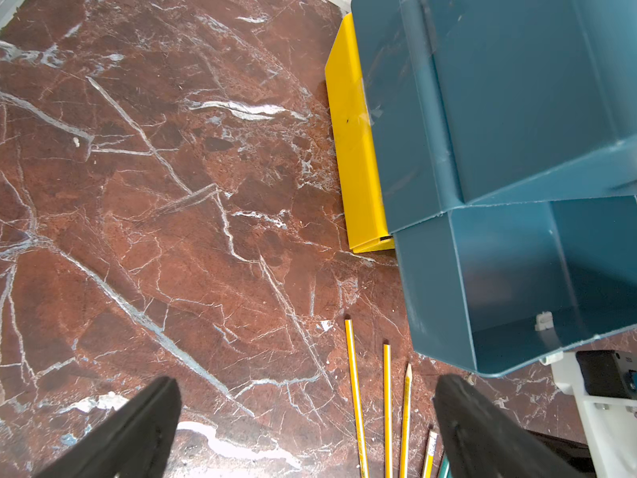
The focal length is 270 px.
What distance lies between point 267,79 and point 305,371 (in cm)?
29.5

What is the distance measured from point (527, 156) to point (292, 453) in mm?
272

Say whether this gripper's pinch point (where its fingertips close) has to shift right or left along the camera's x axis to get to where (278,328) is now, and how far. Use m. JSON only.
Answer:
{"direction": "left", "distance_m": 0.035}

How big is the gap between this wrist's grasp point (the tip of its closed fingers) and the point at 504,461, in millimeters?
57

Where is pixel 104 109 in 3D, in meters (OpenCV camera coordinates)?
(-0.204, -0.115, 0.244)

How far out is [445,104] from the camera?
0.16 metres

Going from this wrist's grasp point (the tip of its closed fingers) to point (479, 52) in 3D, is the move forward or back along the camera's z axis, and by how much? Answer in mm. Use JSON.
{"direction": "forward", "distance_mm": 37}

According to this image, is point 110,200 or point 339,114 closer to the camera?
point 110,200

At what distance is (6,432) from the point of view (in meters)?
0.19

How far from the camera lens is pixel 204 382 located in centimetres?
23.0

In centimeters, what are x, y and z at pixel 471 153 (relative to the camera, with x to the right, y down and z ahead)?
(7.8, -4.1, 14.1)

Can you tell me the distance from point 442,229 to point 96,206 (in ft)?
0.92

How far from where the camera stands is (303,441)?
24.6 centimetres

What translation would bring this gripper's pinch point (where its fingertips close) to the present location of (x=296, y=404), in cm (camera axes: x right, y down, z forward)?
(-1.7, 9.5, 15.4)

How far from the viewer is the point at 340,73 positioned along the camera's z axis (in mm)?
267

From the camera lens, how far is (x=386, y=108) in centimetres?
20.3

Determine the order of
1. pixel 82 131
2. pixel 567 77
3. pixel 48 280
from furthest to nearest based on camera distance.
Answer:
pixel 82 131, pixel 48 280, pixel 567 77

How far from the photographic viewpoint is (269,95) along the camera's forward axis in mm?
298

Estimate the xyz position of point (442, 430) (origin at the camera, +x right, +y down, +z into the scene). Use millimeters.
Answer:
(42, 61, 93)

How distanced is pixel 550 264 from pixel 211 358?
328mm

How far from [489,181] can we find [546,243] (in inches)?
7.81

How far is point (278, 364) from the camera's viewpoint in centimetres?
25.1

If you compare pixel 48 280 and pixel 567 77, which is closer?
pixel 567 77

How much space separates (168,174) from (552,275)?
0.38m

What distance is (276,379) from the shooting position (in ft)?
0.81

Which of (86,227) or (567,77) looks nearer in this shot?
(567,77)

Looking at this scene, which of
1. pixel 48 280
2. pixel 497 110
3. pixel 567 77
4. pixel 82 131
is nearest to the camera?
pixel 567 77
